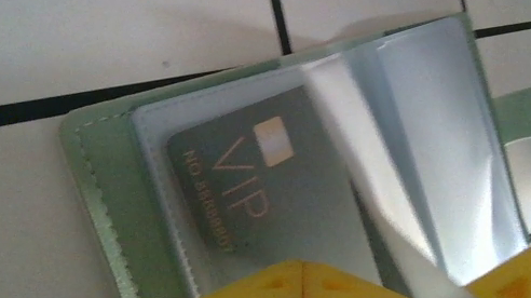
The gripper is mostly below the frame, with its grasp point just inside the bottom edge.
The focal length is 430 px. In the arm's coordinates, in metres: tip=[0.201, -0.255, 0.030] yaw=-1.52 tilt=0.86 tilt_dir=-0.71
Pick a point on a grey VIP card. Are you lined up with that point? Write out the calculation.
Grey VIP card: at (261, 191)
Where the gripper would land if lowered straight down: (247, 269)
Offset right in the image ≈ -0.003 m
Offset up in the image ≈ 0.020 m
Image right, in the arm's axes = (cos(yaw), sin(yaw)) = (cos(-1.52), sin(-1.52)) = (0.051, -0.999)
Image up, in the arm's axes = (-sin(yaw), cos(yaw)) = (0.999, 0.051)
Move = offset right × image right + offset up × image up = -0.003 × (0.051, -0.999) + 0.020 × (0.999, 0.051) = (0.020, 0.004) m
Goal = tip + move = (0.201, -0.255) + (0.020, 0.004) = (0.221, -0.251) m
Length of the move = √(0.020² + 0.004²) = 0.02040 m
Lined up (within 0.02 m)? 0.02040 ≥ 0.02, so no
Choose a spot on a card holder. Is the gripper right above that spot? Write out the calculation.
Card holder: at (105, 191)
Where the gripper would land if lowered straight down: (247, 269)
Offset right in the image ≈ -0.036 m
Offset up in the image ≈ 0.021 m
Image right, in the arm's axes = (cos(yaw), sin(yaw)) = (cos(-1.52), sin(-1.52)) = (0.051, -0.999)
Image up, in the arm's axes = (-sin(yaw), cos(yaw)) = (0.999, 0.051)
Move = offset right × image right + offset up × image up = -0.036 × (0.051, -0.999) + 0.021 × (0.999, 0.051) = (0.019, 0.037) m
Goal = tip + move = (0.201, -0.255) + (0.019, 0.037) = (0.220, -0.218) m
Length of the move = √(0.019² + 0.037²) = 0.042 m
Lined up (within 0.02 m)? 0.042 ≥ 0.02, so no
